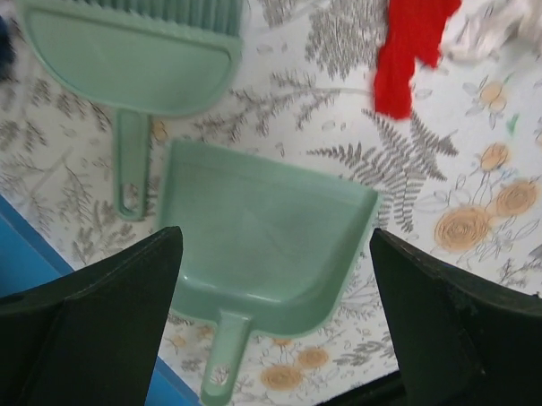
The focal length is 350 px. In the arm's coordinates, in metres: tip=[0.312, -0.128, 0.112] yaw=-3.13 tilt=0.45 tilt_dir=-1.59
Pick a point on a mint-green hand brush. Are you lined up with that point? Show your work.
Mint-green hand brush: at (144, 45)
Going straight down, the gripper lands at: (276, 163)
Offset right in the image ~ -0.075 m
Offset up in the image ~ 0.073 m
Image right, in the arm's axes = (cos(yaw), sin(yaw)) = (cos(-3.13), sin(-3.13)) = (-1.000, -0.012)
Image up, in the arm's axes = (-sin(yaw), cos(yaw)) = (0.012, -1.000)
Move = offset right * image right + offset up * image up = -0.075 * (-1.000, -0.012) + 0.073 * (0.012, -1.000) = (0.076, -0.072) m
Target = tip + move = (0.312, -0.128) + (0.076, -0.072) = (0.388, -0.200) m
Length of the move = sqrt(0.076**2 + (-0.072)**2) = 0.105 m
Lined up (within 0.02 m)? 0.105 >= 0.02, so no
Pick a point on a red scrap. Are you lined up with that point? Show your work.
Red scrap: at (425, 2)
Going straight down, the gripper lands at: (276, 163)
Offset right in the image ~ 0.081 m
Offset up in the image ~ 0.095 m
Image right, in the arm's axes = (cos(yaw), sin(yaw)) = (cos(-3.13), sin(-3.13)) = (-1.000, -0.012)
Image up, in the arm's axes = (-sin(yaw), cos(yaw)) = (0.012, -1.000)
Move = offset right * image right + offset up * image up = 0.081 * (-1.000, -0.012) + 0.095 * (0.012, -1.000) = (-0.080, -0.096) m
Target = tip + move = (0.312, -0.128) + (-0.080, -0.096) = (0.232, -0.224) m
Length of the move = sqrt((-0.080)**2 + (-0.096)**2) = 0.125 m
Lined up (within 0.02 m)? 0.125 >= 0.02, so no
